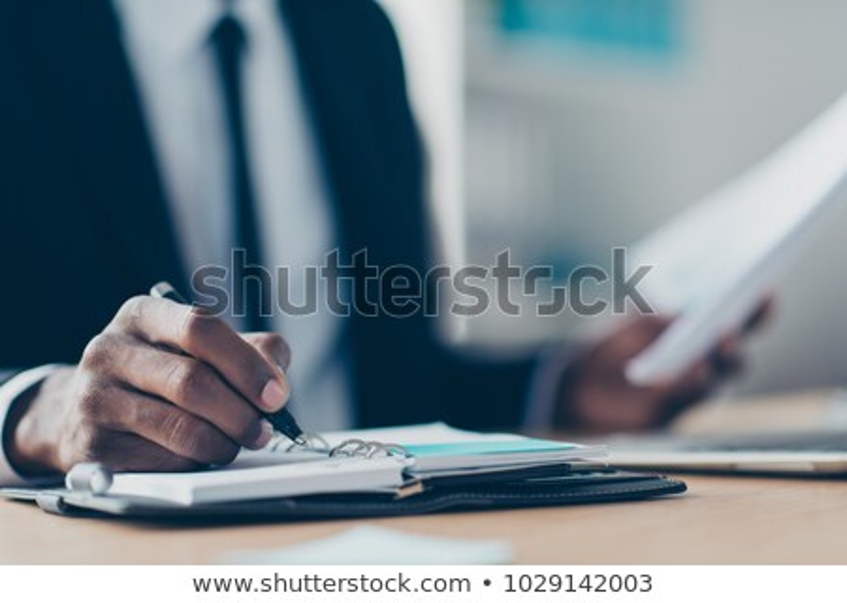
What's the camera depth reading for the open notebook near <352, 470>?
Approximately 80 centimetres.
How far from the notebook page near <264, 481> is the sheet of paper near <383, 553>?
Approximately 8 centimetres.
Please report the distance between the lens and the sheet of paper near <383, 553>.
Approximately 75 centimetres.
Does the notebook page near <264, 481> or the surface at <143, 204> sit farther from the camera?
The surface at <143, 204>.
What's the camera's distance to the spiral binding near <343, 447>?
Approximately 89 centimetres.
